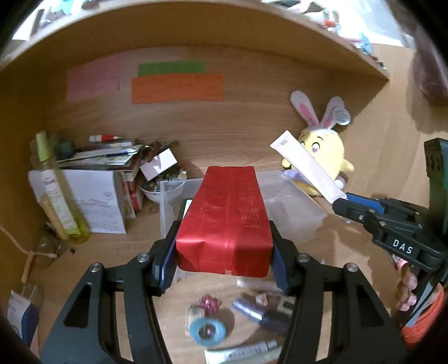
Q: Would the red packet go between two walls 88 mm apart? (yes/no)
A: Yes
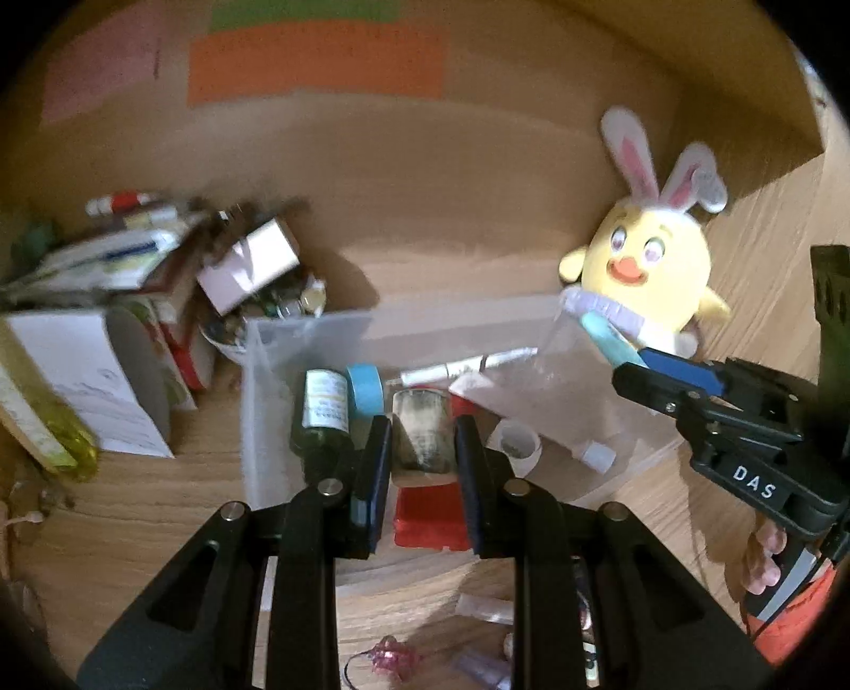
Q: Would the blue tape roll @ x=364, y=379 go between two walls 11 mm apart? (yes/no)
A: No
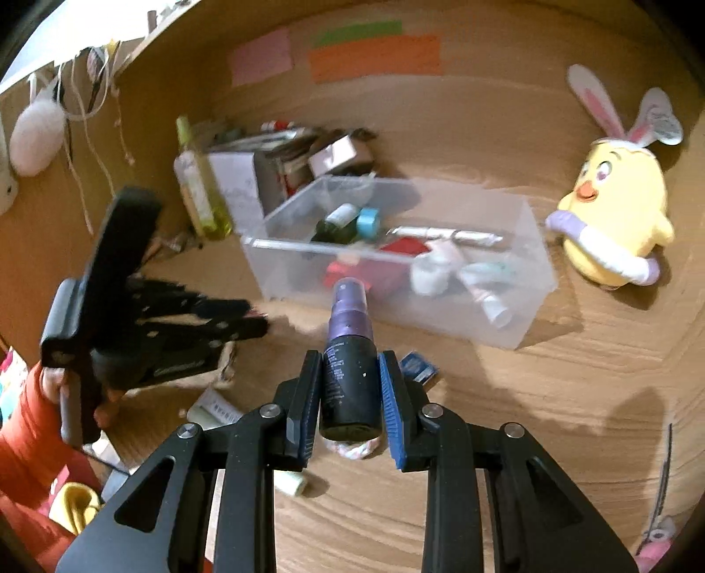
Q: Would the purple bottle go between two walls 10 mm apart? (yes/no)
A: No
